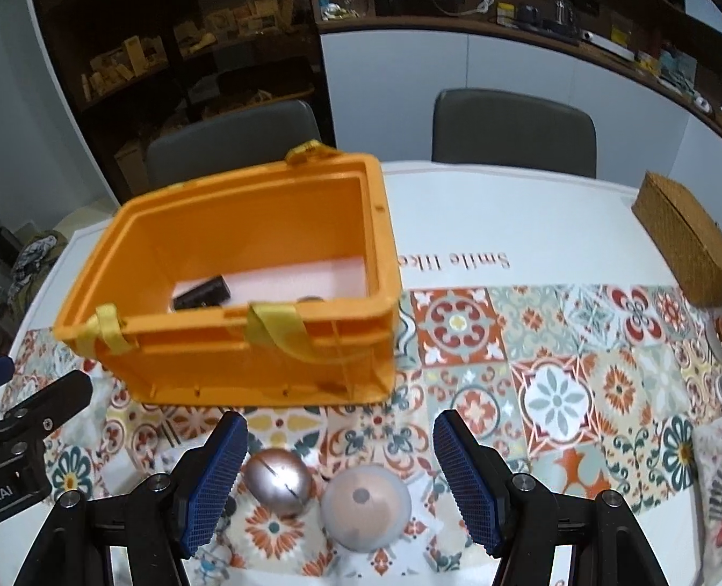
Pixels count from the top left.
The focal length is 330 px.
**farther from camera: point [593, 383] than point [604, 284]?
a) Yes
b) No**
b)

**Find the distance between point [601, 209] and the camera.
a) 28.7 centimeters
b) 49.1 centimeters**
b)

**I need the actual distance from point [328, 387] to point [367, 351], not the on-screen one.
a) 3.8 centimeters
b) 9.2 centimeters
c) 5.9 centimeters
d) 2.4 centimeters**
b)

